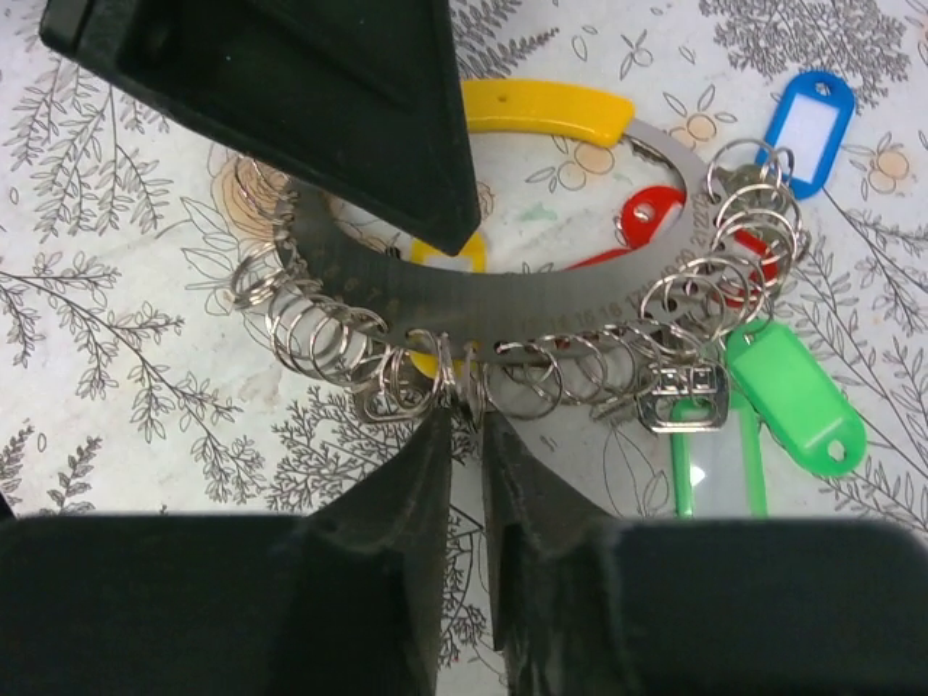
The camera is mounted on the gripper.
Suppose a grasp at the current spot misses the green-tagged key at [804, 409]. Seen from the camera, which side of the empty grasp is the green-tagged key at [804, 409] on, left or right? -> right
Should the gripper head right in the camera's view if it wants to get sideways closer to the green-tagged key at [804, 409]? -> yes
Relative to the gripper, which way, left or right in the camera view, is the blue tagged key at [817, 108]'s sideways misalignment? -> right
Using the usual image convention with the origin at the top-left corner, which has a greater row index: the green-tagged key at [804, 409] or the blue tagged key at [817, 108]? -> the green-tagged key
